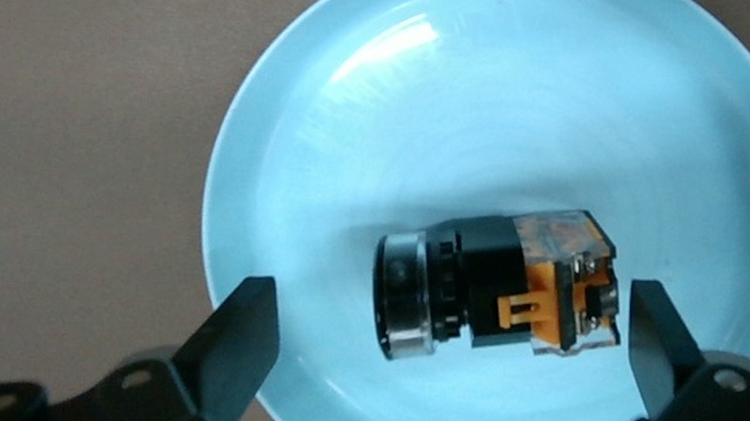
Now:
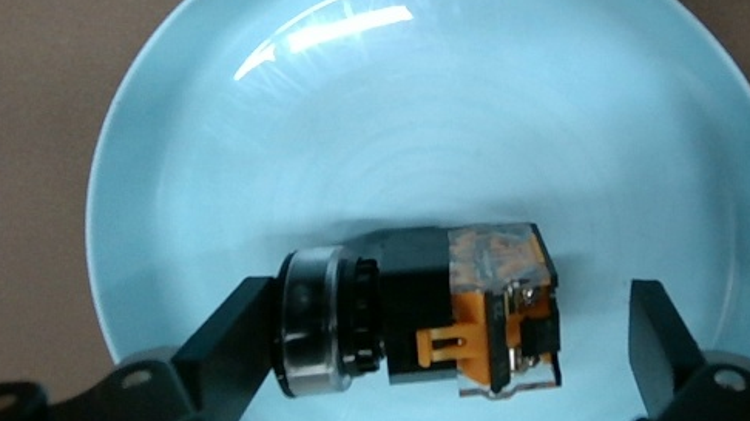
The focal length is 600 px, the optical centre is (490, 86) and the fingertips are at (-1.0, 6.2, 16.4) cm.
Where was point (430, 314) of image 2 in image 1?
[508, 284]
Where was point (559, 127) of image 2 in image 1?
[606, 124]
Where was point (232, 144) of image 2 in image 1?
[321, 146]
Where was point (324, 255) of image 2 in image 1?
[412, 238]
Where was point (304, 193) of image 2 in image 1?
[386, 187]
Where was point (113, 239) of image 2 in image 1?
[222, 233]
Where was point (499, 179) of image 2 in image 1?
[555, 170]
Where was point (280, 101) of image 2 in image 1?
[364, 108]
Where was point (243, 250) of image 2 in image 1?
[331, 238]
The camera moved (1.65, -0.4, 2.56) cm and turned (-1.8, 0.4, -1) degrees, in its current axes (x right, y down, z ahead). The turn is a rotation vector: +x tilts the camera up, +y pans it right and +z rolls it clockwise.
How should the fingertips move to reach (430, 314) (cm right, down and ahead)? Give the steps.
Match in image 1: (508, 284)
Lens distortion: small
With the camera's turn undone = (508, 284) rotated by (1.8, -0.4, 1) degrees = (500, 264)
Disparity in x = 500 - 430 = 70 px
Pixels from centre = 500 - 490 = 10 px
Depth = (focal length * move right - pixels from centre * move ahead) / disparity = (600 * 1.65 - 10 * 2.56) / 70 = (990 - 25.6) / 70 = 964.4 / 70 = 13.8 cm
Right of the camera = (x - centre x) * depth / focal length = (430 - 490) * 13.8 / 600 = -1.4 cm
Down from the camera = (y - centre y) * depth / focal length = (314 - 86) * 13.8 / 600 = 5.2 cm
From the fingertips = (right, down, depth) - fingertips = (-1.4, 5.2, 13.8) - (-1.0, 6.2, 16.4) = (-0.4, -1.0, -2.6) cm
Between the fingers? maybe
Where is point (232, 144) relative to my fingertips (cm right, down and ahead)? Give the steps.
Match in image 1: (321, 146)
Lens distortion: small
With the camera's turn undone = (321, 146) rotated by (1.8, -0.4, 1) degrees = (316, 124)
Disparity in x = 316 - 232 = 84 px
Pixels from centre = 316 - 490 = -174 px
Depth = (focal length * move right - pixels from centre * move ahead) / disparity = (600 * 1.65 - (-174) * 2.56) / 84 = (990 - (-445.44)) / 84 = 1435.44 / 84 = 17.1 cm
Right of the camera = (x - centre x) * depth / focal length = (232 - 490) * 17.1 / 600 = -7.4 cm
Down from the camera = (y - centre y) * depth / focal length = (144 - 86) * 17.1 / 600 = 1.7 cm
From the fingertips = (right, down, depth) - fingertips = (-7.4, 1.7, 17.1) - (-1.0, 6.2, 16.4) = (-6.4, -4.5, 0.7) cm
Between the fingers? no
